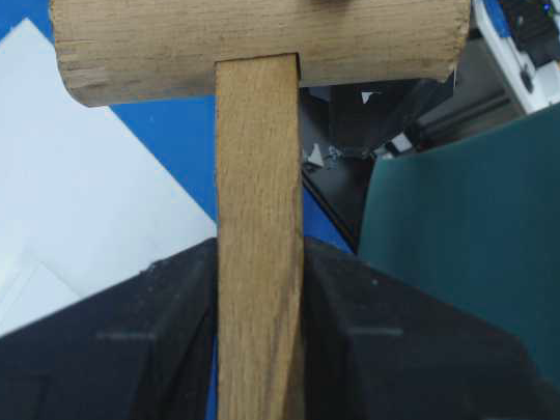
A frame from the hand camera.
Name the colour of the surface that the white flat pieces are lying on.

bright blue

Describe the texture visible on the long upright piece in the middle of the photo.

lengthwise wood grain

Who is nearer to the camera, point (x=378, y=296) or point (x=280, y=90)?

point (x=378, y=296)

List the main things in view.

A wooden mallet-like tool, blurry dark gripper fingers, white flat pieces, a teal item and some dark and metallic equipment are in view.

How far is point (x=280, y=90) from the handle @ (x=257, y=231) (cm)?

3.2 cm

Tell me the distance between the camera and the handle @ (x=257, y=231). Give it in cm.

13.9 cm

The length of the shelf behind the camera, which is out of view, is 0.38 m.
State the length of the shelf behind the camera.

0.38 m

closer to camera: point (x=347, y=262) or point (x=438, y=51)?

point (x=347, y=262)

